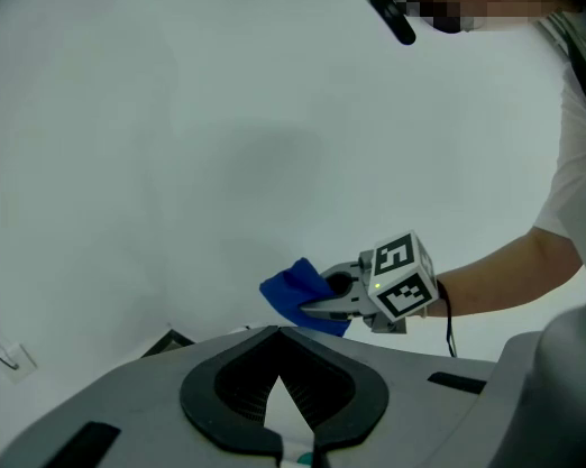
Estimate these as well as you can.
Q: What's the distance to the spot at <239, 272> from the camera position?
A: approx. 0.527 m
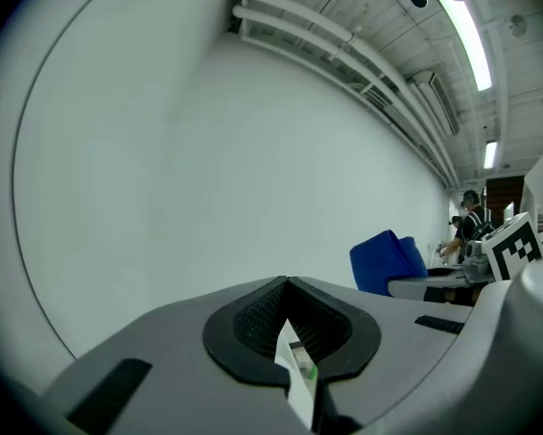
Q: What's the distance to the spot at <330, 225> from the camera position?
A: approx. 1.153 m
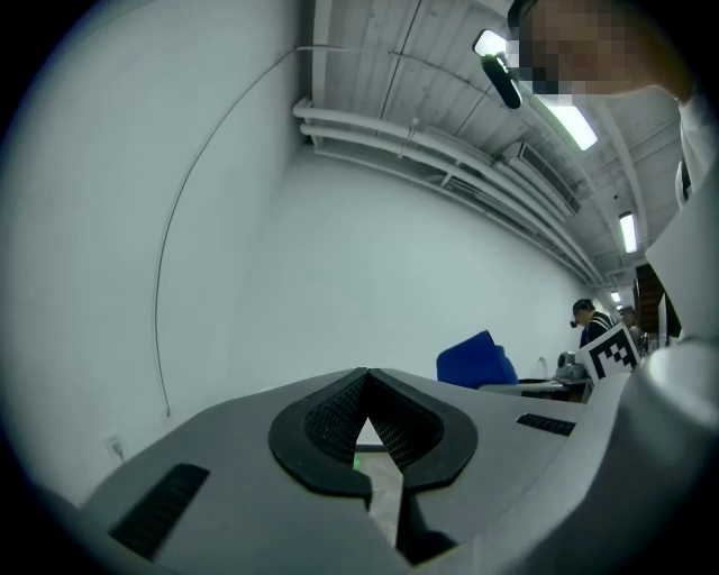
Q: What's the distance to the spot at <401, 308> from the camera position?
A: approx. 1.346 m
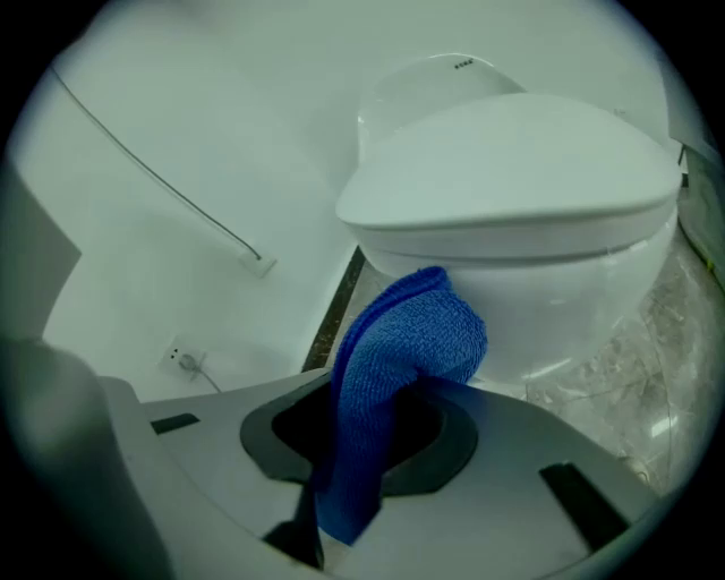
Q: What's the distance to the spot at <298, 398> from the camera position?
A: approx. 0.065 m
